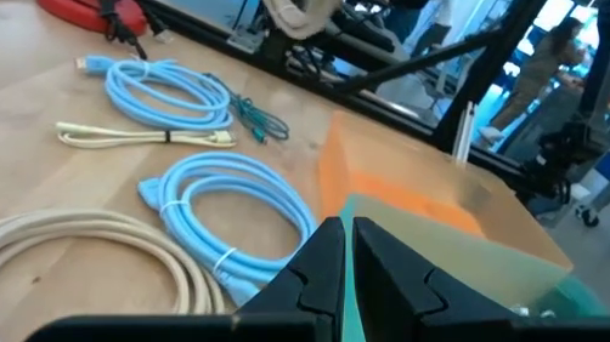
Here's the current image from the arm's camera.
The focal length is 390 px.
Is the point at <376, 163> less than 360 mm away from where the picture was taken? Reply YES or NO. NO
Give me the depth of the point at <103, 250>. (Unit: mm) The camera is 271 mm from the point at <103, 250>.
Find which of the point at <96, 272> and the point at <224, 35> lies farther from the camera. The point at <224, 35> is further away.
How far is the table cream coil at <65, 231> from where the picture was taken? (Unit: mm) Somewhere near 262 mm.
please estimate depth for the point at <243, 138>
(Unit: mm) Roughly 489 mm.
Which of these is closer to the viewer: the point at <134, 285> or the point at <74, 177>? That would be the point at <134, 285>.
